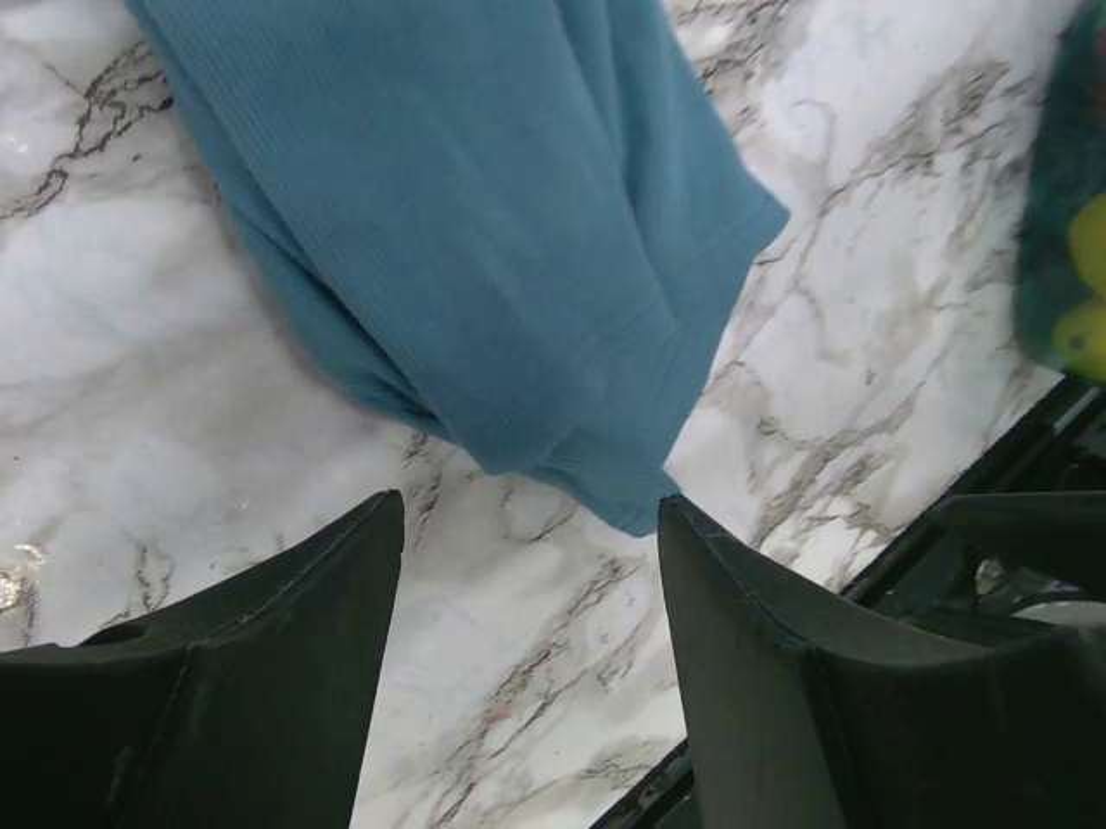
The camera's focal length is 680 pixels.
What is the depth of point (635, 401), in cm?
23.0
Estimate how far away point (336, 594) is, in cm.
10.3
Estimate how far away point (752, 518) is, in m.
0.292
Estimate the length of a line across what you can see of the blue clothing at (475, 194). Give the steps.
Physical size ≈ 17.9 cm
Edge pixels: (160, 57), (732, 306)
Size in pixels = sqrt((732 - 160)^2 + (306 - 57)^2) = 624 px
